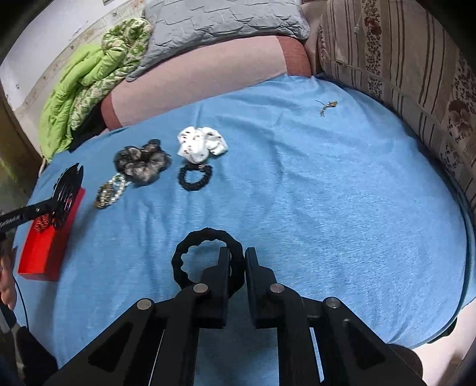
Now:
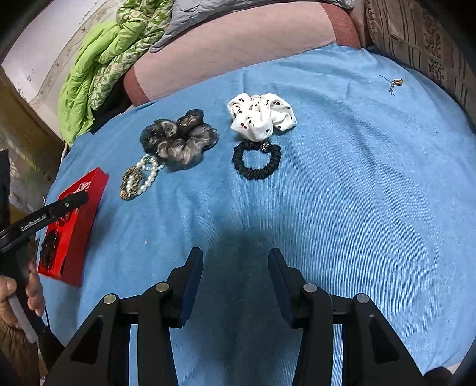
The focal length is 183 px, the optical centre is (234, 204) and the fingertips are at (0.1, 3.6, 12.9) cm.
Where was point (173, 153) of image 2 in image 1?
[136, 172]
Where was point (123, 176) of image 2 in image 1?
[98, 190]
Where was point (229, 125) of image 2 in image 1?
[177, 151]
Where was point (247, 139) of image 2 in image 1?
[190, 162]
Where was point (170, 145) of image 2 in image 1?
[134, 166]
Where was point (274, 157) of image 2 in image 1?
[206, 174]
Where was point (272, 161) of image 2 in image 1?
[204, 177]
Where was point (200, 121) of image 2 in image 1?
[158, 149]
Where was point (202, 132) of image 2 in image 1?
[159, 157]
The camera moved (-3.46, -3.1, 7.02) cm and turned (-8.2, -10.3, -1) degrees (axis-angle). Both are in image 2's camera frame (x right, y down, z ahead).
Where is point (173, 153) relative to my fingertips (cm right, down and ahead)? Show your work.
In image 1: (136, 172)
Lens distortion: too large to triangulate
Depth ~ 20.8 cm
Right of the camera ~ -7.5 cm
Down from the camera ~ -6.3 cm
Offset = (right, down, depth) - fingertips = (-7.5, -6.3, 20.8) - (0.1, 3.6, 12.9) = (-7.6, -9.9, 7.9) cm
Between the fingers? no
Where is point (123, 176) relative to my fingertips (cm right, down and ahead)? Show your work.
In image 1: (98, 190)
Lens distortion: too large to triangulate
Depth ~ 26.7 cm
Right of the camera ~ -18.9 cm
Down from the camera ~ -4.9 cm
Offset = (right, down, depth) - fingertips = (-18.9, -4.9, 26.7) - (0.1, 3.6, 12.9) = (-19.0, -8.5, 13.8) cm
Between the fingers? no
